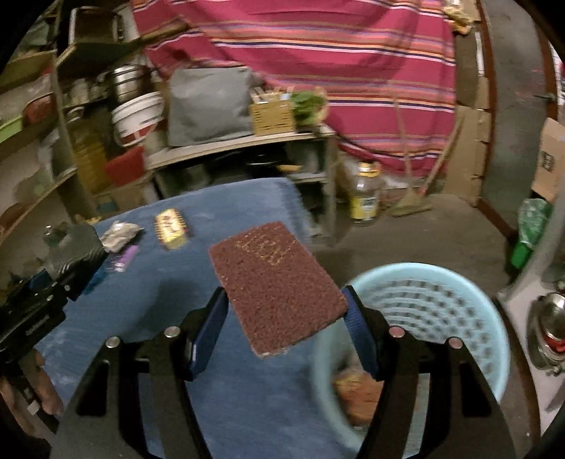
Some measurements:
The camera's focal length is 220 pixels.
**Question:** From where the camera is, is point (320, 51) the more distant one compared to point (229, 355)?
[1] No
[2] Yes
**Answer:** 2

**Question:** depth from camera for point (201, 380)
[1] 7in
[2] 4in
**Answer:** 1

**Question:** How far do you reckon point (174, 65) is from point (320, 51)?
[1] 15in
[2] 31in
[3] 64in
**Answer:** 2

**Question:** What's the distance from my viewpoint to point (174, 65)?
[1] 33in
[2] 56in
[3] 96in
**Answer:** 1

